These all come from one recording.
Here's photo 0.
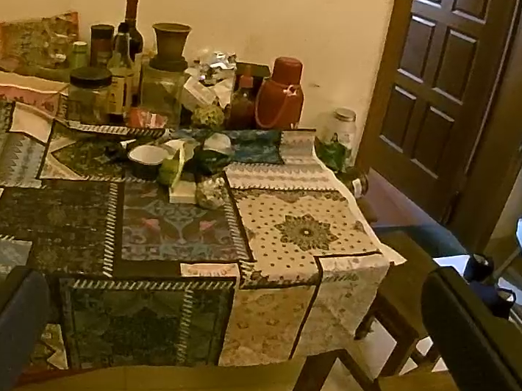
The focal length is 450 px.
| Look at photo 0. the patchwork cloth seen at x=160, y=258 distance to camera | 62 cm |
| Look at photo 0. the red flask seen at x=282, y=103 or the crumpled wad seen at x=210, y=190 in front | The crumpled wad |
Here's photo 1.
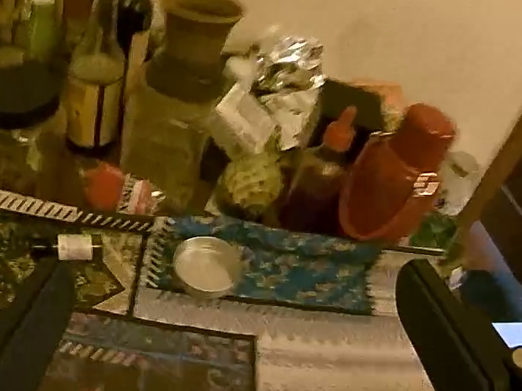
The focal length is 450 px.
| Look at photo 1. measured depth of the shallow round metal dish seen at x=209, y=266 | 45 cm |
